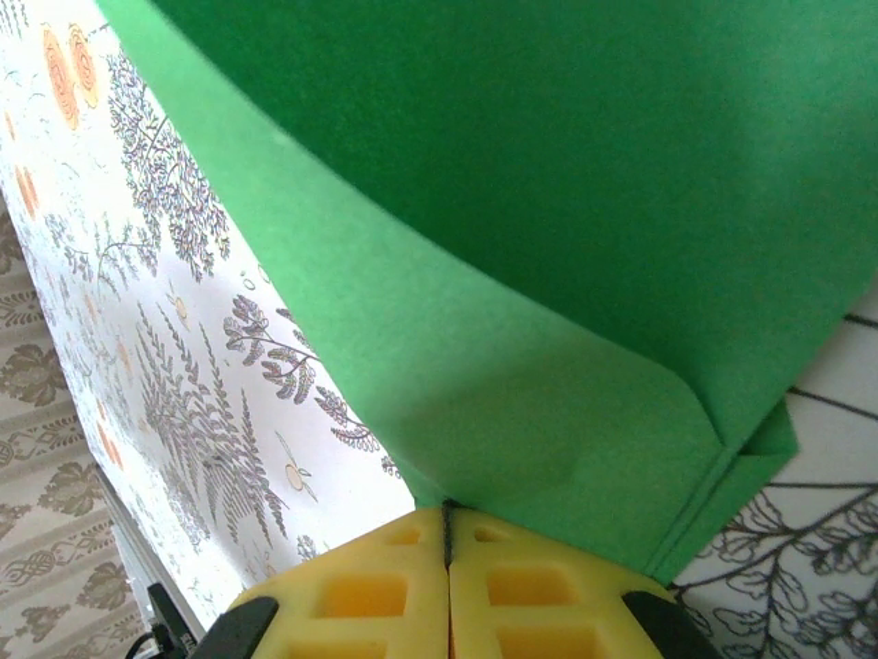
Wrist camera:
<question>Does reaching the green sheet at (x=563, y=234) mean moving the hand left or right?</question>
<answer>My answer: right.</answer>
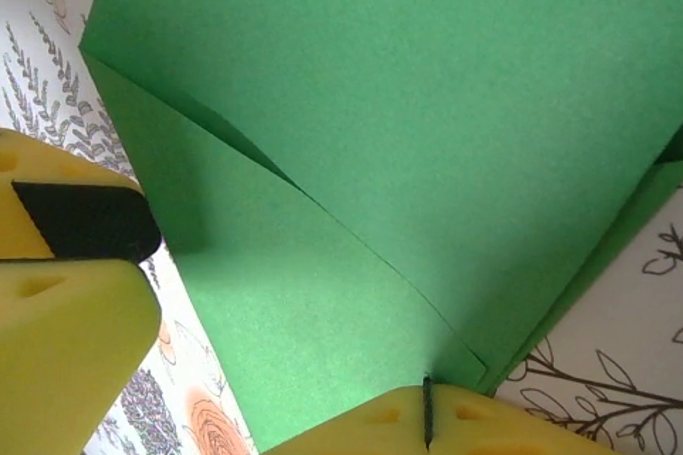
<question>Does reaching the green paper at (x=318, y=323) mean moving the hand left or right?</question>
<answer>My answer: left.</answer>
